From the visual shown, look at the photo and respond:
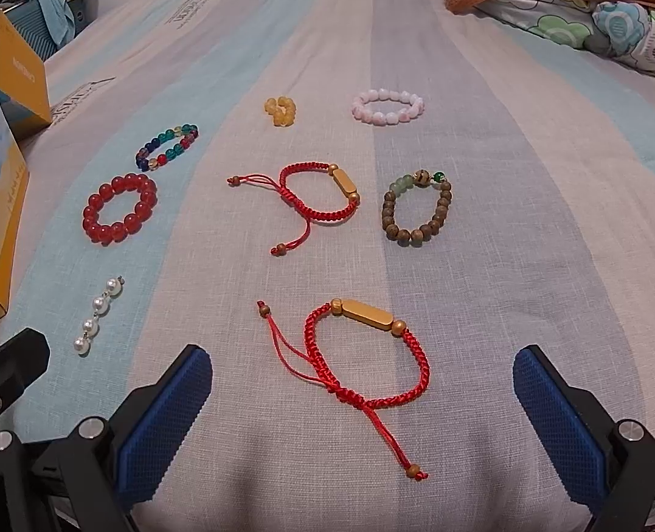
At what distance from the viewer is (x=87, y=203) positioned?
11.28 inches

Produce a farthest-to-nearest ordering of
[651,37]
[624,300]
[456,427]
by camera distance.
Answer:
[651,37]
[624,300]
[456,427]

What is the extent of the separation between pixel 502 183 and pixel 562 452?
0.233 meters

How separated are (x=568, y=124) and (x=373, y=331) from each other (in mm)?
322

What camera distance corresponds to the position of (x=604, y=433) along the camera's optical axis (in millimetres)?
60

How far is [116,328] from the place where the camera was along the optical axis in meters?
0.207

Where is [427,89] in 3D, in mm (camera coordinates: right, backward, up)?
(109, -378, 199)

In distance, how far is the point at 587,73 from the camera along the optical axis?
45.3 cm

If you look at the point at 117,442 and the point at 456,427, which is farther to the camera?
the point at 456,427

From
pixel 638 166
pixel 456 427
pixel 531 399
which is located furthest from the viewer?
pixel 638 166

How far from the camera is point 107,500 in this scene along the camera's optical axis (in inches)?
1.92

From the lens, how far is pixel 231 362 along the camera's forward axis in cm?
18.9

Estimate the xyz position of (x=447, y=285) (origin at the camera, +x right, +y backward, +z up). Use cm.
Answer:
(6.9, -20.8, -1.2)

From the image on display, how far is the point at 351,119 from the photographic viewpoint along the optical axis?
13.13 inches

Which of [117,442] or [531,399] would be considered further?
[531,399]

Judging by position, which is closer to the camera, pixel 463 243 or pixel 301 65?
pixel 463 243

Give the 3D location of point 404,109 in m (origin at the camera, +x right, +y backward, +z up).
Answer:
(0.070, -0.323, 0.146)

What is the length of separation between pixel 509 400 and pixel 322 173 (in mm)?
203

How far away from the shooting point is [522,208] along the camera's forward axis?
24.1cm

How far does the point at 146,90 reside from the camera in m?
0.465

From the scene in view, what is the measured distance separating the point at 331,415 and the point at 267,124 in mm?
276

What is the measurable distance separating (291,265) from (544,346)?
15.4 cm

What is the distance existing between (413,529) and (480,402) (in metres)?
0.070
